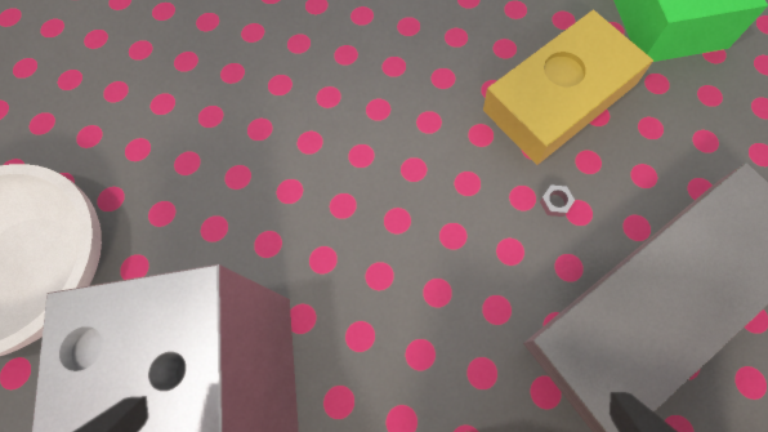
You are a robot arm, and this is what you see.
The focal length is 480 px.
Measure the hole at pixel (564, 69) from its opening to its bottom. 4 mm
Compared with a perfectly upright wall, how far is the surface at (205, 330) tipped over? 90 degrees
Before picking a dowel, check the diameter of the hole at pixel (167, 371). 10 mm
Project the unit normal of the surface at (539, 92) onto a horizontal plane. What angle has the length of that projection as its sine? 0 degrees
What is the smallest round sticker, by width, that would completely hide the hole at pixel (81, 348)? 12 mm
